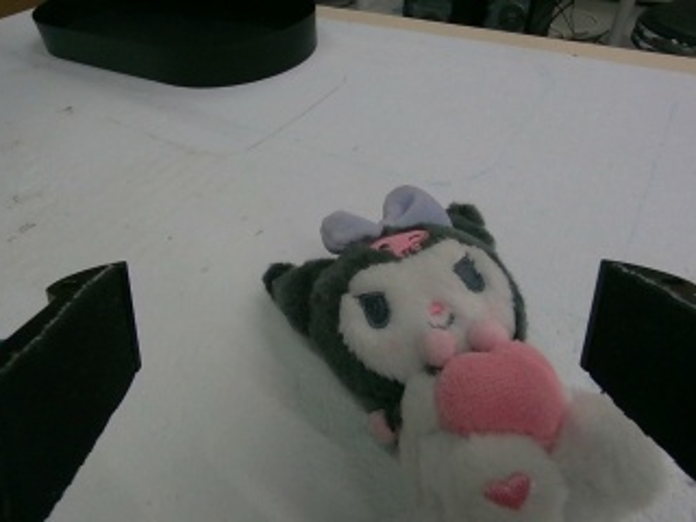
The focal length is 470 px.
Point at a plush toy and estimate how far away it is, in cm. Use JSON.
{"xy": [520, 451], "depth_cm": 9.5}
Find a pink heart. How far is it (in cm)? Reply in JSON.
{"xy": [510, 490], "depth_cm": 9.1}
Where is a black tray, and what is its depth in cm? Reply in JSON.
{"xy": [212, 51], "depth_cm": 34.2}
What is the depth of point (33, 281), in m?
0.219
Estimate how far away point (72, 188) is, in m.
0.274
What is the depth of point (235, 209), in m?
0.247
